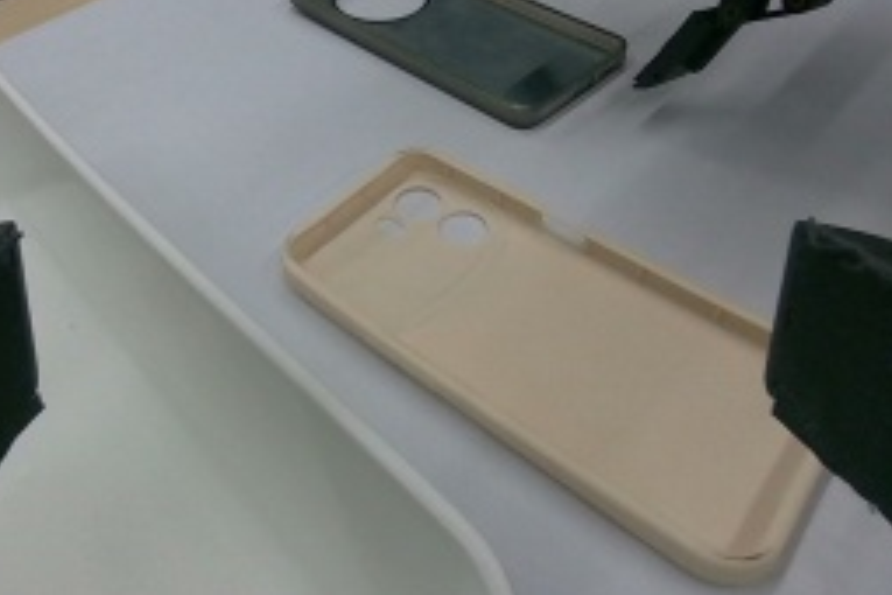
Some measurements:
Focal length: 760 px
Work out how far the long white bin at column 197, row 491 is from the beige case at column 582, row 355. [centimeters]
around 12.3 centimeters
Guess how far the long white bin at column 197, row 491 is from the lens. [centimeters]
around 21.0 centimeters
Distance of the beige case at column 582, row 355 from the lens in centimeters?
around 23.7 centimeters
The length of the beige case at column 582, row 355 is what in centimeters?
around 17.0 centimeters
